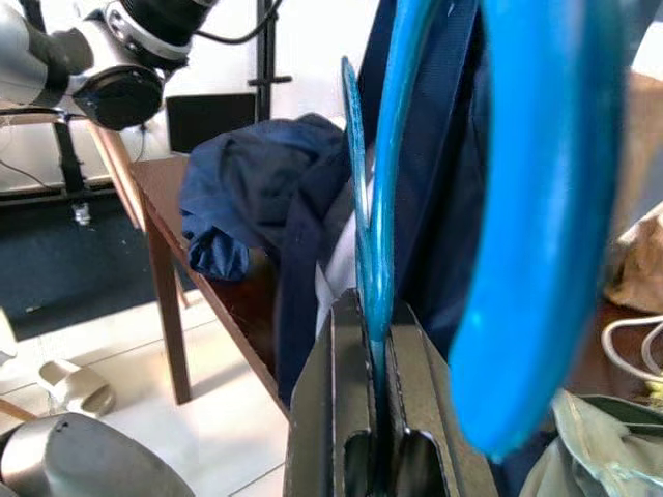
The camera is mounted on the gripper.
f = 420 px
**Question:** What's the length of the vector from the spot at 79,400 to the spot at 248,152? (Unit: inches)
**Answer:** 42.6 inches

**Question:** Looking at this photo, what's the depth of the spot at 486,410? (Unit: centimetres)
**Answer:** 6.2 centimetres

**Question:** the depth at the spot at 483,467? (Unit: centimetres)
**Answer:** 6.2 centimetres

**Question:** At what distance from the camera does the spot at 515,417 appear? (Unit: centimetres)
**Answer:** 6.0 centimetres

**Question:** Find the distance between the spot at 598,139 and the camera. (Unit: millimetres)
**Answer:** 50 millimetres

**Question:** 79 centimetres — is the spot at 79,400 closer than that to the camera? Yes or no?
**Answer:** No

